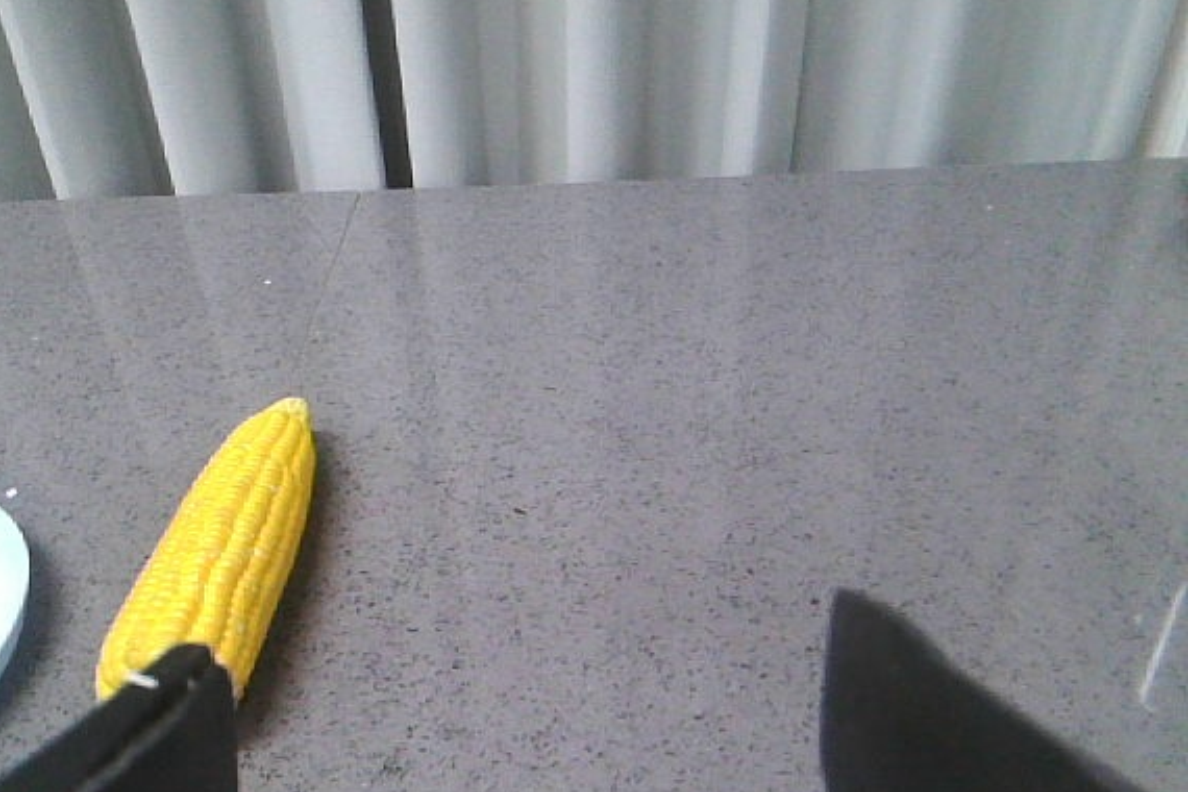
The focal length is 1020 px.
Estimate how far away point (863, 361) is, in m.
0.525
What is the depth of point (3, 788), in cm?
8.3
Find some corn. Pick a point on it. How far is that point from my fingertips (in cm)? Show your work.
Where the fingertips would meet: pixel (541, 709), depth ≈ 11.7 cm
Corn: pixel (209, 586), depth ≈ 34.6 cm
Ahead = object depth - fingertip depth = 34.6 - 11.7 = 22.9 cm
Right of the fingertips ≈ -10.6 cm
Down from the fingertips ≈ 2.1 cm
Straight-line distance = √(ahead² + right² + down²) = √(22.9² + (-10.6)² + 2.1²) = 25.3 cm
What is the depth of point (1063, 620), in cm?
38.0
